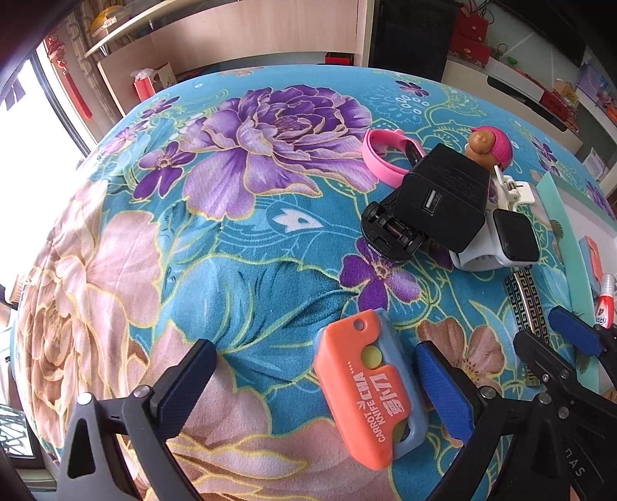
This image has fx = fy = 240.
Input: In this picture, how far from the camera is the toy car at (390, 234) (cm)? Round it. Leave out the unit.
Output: 12
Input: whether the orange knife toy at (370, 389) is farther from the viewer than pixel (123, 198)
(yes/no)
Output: No.
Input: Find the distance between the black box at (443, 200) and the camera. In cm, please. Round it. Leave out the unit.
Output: 9
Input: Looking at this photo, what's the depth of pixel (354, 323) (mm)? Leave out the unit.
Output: 97
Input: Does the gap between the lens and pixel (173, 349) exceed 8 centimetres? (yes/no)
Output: Yes.
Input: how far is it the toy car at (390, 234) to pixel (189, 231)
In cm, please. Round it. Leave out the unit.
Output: 12
